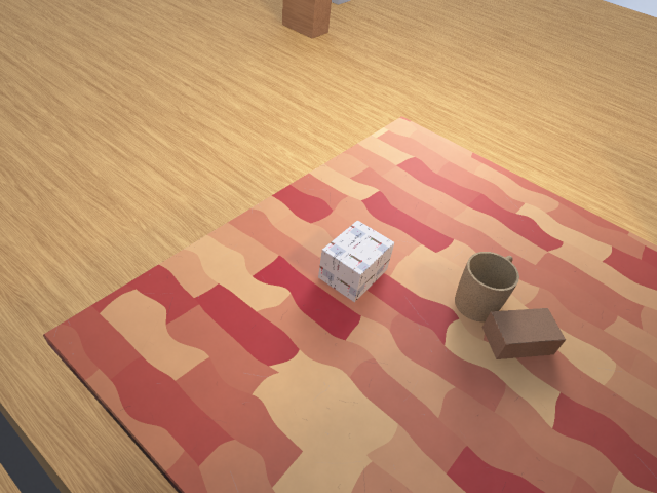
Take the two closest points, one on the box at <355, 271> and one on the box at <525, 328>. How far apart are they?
186mm
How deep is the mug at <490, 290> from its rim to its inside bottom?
84mm
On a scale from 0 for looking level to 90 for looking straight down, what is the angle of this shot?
45 deg
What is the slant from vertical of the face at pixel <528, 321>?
90 deg
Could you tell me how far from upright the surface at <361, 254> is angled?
90 deg
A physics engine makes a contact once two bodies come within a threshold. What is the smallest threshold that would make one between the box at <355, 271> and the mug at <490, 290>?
121mm
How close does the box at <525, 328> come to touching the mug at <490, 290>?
7mm
